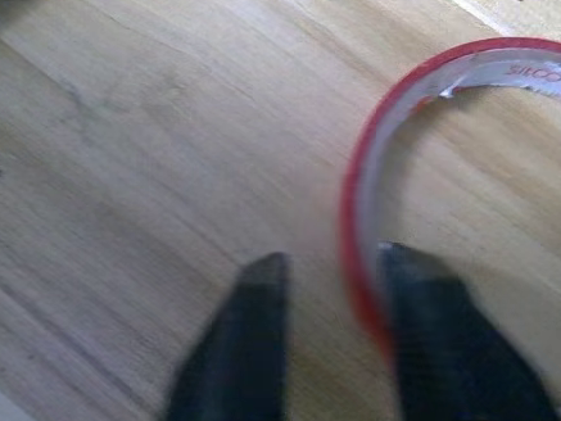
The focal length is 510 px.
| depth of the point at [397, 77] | 5.2 inches. |
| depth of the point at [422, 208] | 4.8 inches. |
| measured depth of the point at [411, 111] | 4.8 inches. |
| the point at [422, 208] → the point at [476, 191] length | 0.6 inches. |
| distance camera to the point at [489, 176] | 5.0 inches. |
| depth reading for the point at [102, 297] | 4.5 inches. |
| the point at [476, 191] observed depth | 4.9 inches. |
